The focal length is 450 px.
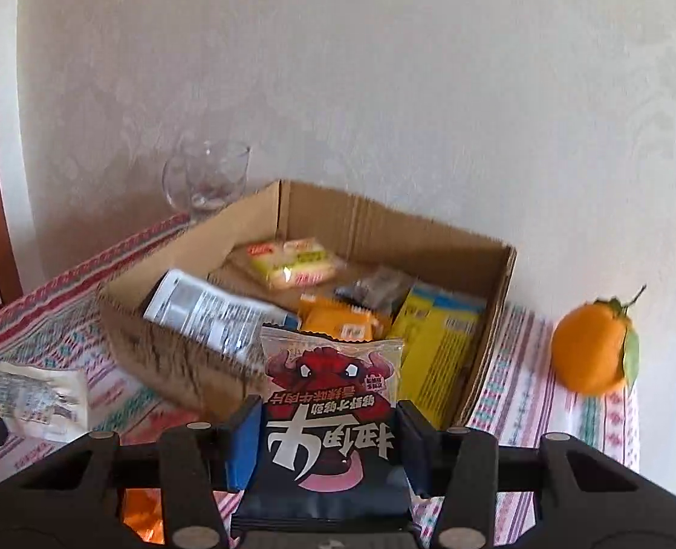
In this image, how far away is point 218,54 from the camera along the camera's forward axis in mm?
497

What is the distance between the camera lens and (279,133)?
508 mm

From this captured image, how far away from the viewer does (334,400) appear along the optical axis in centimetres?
13.9

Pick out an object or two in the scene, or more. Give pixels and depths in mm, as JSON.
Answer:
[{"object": "cardboard box", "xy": [164, 349], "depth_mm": 269}, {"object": "leaf", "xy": [630, 357], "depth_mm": 319}]

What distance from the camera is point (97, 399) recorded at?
0.951 feet

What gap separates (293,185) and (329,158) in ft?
0.18

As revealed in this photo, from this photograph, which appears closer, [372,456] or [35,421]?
[372,456]

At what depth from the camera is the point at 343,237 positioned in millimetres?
474

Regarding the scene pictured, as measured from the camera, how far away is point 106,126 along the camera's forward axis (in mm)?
637

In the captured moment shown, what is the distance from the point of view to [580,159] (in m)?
0.37

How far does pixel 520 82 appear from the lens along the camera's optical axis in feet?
1.21

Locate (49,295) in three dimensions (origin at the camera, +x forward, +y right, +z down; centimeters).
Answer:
(38.3, -28.7, 1.7)

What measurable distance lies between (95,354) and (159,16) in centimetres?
45.7

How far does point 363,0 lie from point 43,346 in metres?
0.44

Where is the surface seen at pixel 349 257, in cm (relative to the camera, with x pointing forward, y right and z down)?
(48.0, 1.3, -1.8)

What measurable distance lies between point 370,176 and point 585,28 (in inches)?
10.78

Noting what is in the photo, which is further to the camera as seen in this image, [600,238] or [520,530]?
[600,238]

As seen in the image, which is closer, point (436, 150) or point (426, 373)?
point (426, 373)
